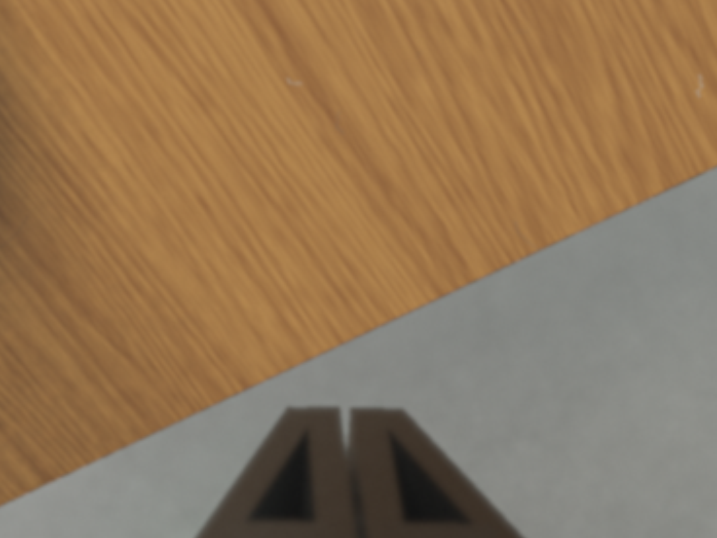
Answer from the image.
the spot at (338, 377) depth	1370 millimetres
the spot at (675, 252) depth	1320 millimetres
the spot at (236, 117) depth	346 millimetres
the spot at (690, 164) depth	362 millimetres
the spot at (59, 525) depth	1449 millimetres
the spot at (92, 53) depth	334 millimetres
